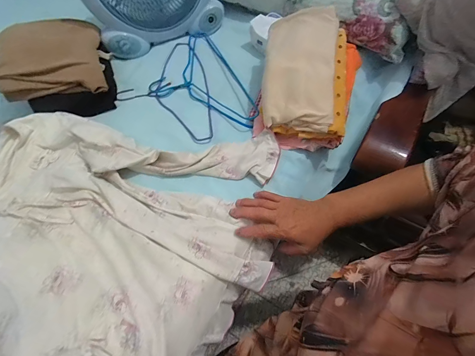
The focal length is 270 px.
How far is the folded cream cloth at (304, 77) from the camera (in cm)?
55.0
